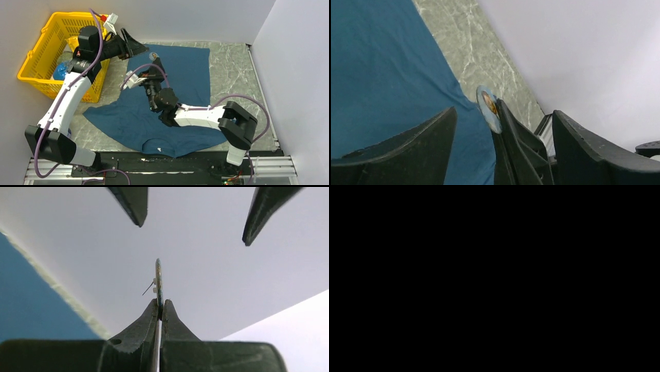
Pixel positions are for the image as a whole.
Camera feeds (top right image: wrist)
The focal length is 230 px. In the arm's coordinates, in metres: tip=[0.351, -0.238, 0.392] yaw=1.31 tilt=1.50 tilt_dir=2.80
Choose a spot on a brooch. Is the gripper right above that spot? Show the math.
Brooch: pixel (488, 108)
Going straight down, the gripper lands at: (339, 183)
Error right in the image ≈ 0.014 m
Error up in the image ≈ 0.019 m
Image right, in the arm's axes = (cos(yaw), sin(yaw)) = (cos(1.31), sin(1.31)) = (0.258, 0.966)
Image up, in the arm's axes = (-sin(yaw), cos(yaw)) = (-0.966, 0.258)
Move = error right × image right + error up × image up = 0.014 × (0.258, 0.966) + 0.019 × (-0.966, 0.258) = (-0.015, 0.018) m
Target = tip + move = (0.351, -0.238) + (-0.015, 0.018) = (0.336, -0.220) m
Distance to move = √((-0.015)² + 0.018²) = 0.023 m
Lined up (within 0.02 m)? 0.023 ≥ 0.02, so no
